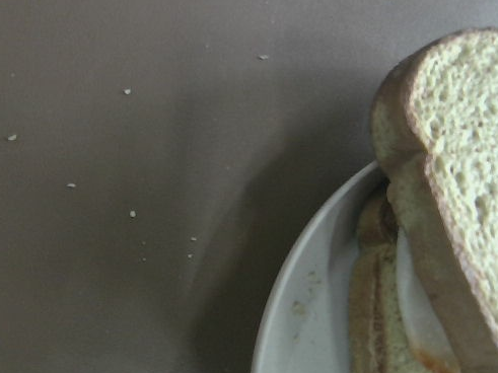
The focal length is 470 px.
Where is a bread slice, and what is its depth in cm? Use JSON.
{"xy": [458, 106], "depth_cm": 15.2}
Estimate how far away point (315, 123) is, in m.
0.199
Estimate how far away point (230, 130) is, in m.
0.186
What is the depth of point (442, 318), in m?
0.140
